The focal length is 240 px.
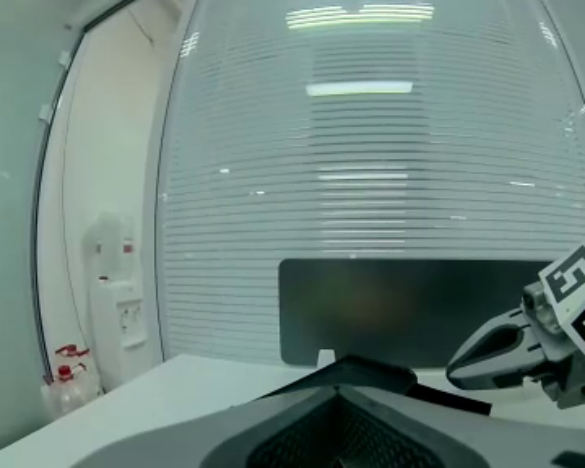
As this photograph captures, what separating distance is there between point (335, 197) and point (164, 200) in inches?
18.43

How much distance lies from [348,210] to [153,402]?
0.552m

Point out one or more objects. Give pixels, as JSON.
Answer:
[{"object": "water dispenser", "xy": [111, 286]}]

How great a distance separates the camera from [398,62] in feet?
1.780

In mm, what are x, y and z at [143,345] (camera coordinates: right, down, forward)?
(-1070, 744, 1519)

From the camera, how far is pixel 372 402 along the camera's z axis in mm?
77

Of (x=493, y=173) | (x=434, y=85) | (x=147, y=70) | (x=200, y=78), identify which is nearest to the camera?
(x=493, y=173)

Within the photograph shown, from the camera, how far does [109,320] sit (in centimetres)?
138.8

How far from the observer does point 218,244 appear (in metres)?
0.611

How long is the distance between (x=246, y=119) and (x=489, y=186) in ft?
2.036

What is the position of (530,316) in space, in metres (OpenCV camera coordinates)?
(0.243, 0.079, 0.173)

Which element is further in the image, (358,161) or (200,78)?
(200,78)

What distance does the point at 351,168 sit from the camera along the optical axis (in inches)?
21.48

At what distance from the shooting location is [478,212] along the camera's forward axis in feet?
1.511

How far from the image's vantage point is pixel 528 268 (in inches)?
14.85

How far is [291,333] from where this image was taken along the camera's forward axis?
505 mm

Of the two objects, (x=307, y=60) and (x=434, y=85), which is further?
(x=307, y=60)

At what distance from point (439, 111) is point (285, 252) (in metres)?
0.504
